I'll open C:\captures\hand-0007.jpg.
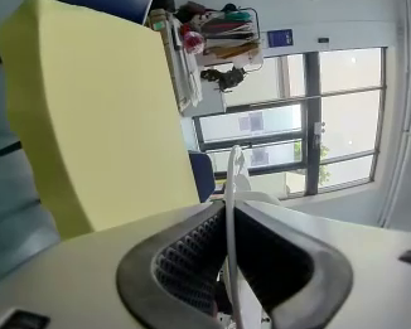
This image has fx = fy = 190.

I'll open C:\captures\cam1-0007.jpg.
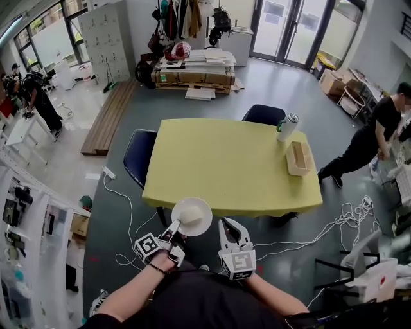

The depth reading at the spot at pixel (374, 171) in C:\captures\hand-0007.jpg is 14 feet.
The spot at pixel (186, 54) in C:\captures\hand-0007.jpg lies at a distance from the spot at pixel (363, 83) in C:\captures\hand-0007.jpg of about 13 feet.
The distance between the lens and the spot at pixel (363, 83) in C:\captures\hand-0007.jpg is 10 feet.
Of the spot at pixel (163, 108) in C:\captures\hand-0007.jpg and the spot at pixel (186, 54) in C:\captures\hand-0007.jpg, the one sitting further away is the spot at pixel (186, 54) in C:\captures\hand-0007.jpg.
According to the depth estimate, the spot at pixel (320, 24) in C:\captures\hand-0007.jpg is 8 feet from the camera.
